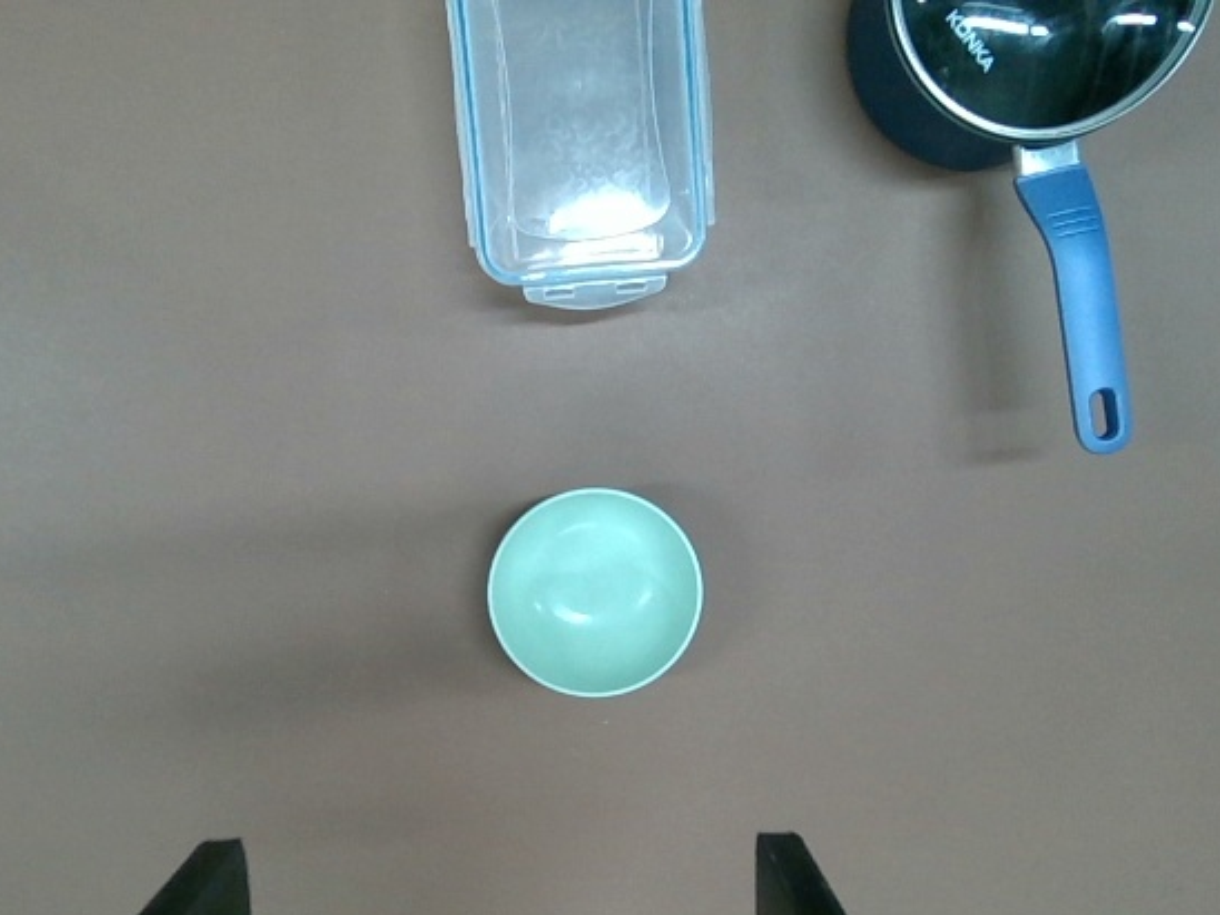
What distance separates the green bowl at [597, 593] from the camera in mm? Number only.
593

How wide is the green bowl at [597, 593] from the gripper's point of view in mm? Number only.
140

